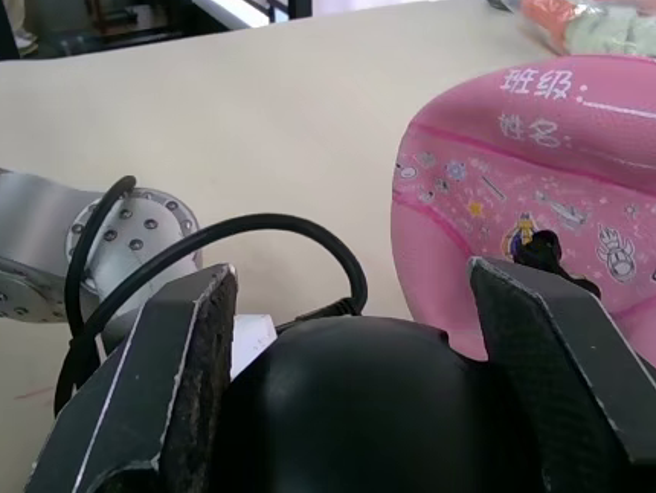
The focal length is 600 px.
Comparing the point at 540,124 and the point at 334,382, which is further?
the point at 540,124

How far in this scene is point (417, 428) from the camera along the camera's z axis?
0.07 meters

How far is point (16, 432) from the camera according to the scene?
28.5 centimetres

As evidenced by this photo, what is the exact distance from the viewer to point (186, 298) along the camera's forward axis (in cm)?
7.8

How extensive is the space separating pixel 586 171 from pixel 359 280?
13.4 cm

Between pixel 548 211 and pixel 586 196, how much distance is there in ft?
0.06

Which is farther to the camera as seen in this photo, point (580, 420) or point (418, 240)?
point (418, 240)

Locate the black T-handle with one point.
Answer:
(543, 252)

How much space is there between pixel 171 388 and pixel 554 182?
0.26 meters

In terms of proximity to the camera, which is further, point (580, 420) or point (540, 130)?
point (540, 130)

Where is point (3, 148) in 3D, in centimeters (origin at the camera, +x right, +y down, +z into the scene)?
(-29.1, -8.8, 51.9)

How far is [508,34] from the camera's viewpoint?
736mm

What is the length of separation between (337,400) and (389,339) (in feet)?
0.05

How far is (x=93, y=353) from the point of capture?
0.694 ft

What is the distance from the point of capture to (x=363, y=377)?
0.252ft

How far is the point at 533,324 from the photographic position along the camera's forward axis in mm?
75

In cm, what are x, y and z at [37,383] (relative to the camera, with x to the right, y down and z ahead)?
(-15.5, 7.3, 30.9)

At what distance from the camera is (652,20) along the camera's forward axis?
1.938ft
